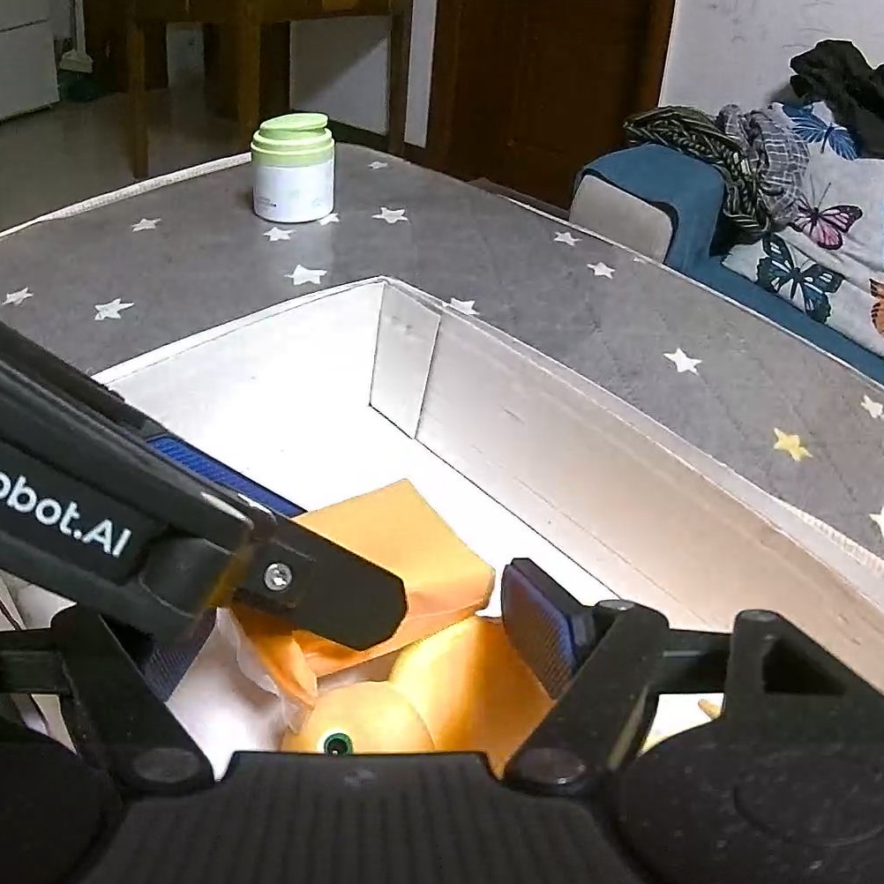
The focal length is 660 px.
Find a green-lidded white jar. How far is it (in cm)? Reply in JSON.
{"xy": [292, 148], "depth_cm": 44.0}
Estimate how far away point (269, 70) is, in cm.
269.0
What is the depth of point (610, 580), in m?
0.223
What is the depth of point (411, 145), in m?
2.402
